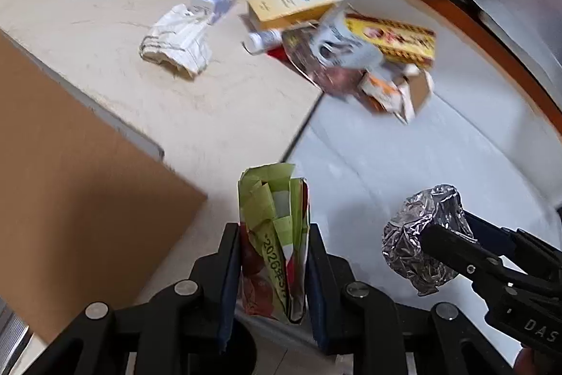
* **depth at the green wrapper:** 4 inches.
